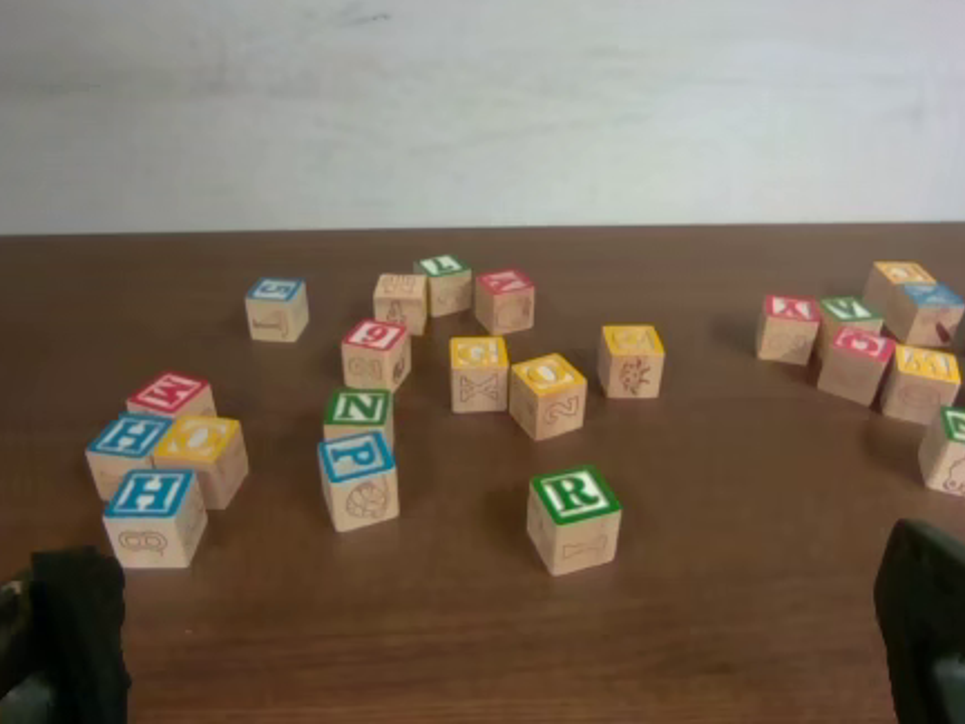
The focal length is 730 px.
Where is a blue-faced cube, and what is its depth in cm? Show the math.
Pixel: (155, 515)
Edge pixels: (103, 518), (206, 518)
Size in the image = 206 − 103 = 103 px
Actual size ≈ 4.1 cm
Depth = focal length × actual size / size in the image = 730 × 4.1 / 103 = 29.1 cm
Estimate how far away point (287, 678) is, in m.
0.27
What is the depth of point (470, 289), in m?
0.49
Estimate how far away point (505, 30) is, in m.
0.55
